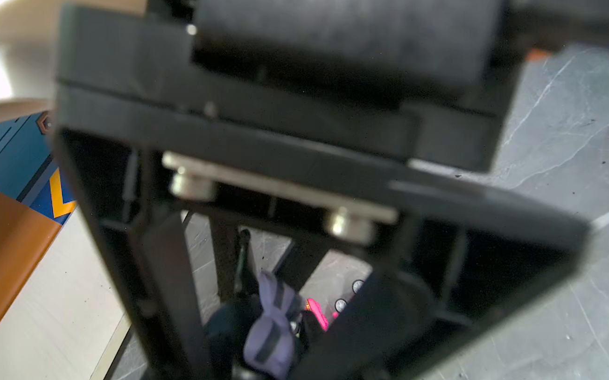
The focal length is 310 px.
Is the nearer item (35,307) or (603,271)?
(603,271)

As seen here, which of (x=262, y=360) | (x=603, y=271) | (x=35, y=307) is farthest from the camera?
(x=35, y=307)

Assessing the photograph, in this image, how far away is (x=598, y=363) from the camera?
261mm

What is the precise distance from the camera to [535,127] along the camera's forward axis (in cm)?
34.4

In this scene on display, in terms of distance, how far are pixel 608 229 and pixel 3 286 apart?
778mm

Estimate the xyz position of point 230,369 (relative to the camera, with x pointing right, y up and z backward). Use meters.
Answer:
(-0.017, -0.037, -0.074)

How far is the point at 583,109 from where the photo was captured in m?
0.34

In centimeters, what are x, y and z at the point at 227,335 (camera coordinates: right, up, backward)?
(-2.1, -3.5, -8.5)

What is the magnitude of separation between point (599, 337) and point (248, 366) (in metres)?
0.29

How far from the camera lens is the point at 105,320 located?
0.31m

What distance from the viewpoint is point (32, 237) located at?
0.50 metres

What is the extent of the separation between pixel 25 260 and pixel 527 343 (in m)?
0.69

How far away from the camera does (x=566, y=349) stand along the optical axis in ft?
0.88

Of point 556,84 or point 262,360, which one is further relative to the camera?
point 556,84

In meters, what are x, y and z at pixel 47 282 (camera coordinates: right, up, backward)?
(-0.329, -0.112, -0.362)

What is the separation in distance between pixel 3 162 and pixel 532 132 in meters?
0.72

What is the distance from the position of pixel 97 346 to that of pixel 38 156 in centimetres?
39.1

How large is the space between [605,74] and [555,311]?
0.22m

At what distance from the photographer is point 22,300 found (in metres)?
0.36

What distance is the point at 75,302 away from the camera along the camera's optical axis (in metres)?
0.33

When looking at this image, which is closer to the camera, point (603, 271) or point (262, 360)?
point (262, 360)

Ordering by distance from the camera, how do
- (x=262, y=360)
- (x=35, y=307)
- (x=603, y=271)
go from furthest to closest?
(x=35, y=307) > (x=603, y=271) > (x=262, y=360)

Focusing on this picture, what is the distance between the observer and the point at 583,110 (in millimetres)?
338
